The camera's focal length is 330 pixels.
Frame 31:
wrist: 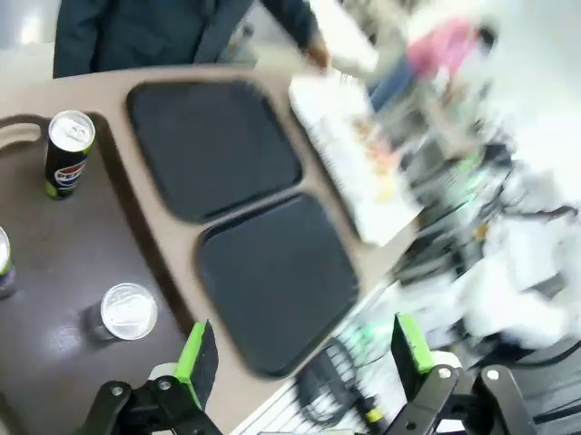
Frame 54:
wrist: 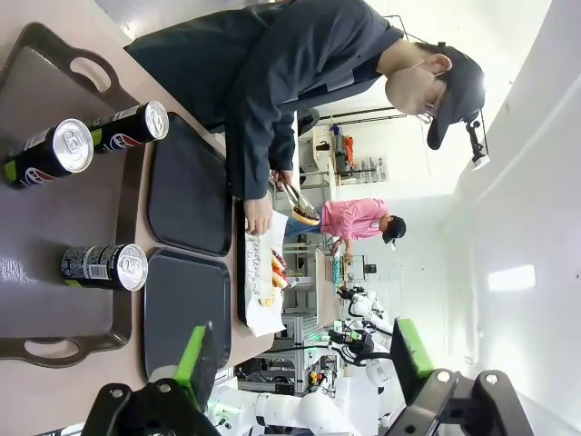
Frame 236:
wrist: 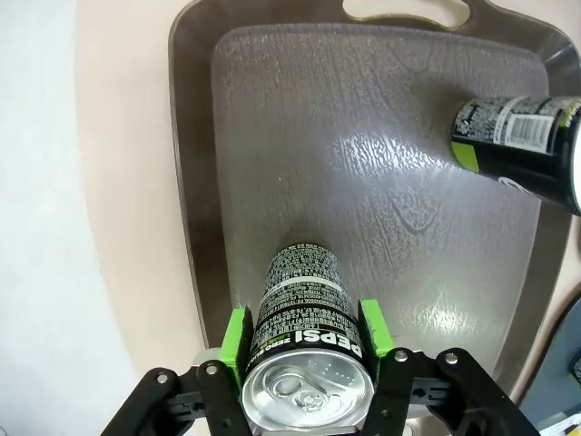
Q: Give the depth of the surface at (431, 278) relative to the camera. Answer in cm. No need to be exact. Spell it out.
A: Twenty-three centimetres.
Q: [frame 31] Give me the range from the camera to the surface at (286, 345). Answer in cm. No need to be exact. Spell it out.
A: Fifty-one centimetres.
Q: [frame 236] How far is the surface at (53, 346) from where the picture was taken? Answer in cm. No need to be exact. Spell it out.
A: Twenty-eight centimetres.
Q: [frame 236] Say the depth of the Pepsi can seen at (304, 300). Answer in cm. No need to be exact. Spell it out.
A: Thirteen centimetres.
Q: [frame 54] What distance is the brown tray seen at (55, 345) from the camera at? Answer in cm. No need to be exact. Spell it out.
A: Thirty-one centimetres.
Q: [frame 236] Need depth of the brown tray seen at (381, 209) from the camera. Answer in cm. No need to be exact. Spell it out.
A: Twenty-one centimetres.
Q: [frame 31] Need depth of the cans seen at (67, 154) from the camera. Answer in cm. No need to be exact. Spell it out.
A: Twenty-seven centimetres.
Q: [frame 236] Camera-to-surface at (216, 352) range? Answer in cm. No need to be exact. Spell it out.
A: Eleven centimetres.
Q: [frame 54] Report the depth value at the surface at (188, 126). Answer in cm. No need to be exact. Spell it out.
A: Sixty-eight centimetres.
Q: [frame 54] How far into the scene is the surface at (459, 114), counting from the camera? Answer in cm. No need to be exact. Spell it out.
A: Sixty-five centimetres.
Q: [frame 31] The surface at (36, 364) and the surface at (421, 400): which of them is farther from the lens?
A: The surface at (36, 364).
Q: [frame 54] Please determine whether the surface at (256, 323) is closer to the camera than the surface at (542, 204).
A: Yes.
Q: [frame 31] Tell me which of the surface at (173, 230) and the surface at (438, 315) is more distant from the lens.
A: The surface at (438, 315).
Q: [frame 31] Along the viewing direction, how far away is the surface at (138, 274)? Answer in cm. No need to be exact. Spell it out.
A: Thirty-nine centimetres.
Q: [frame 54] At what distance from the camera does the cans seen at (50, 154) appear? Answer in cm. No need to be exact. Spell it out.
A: Twenty-three centimetres.
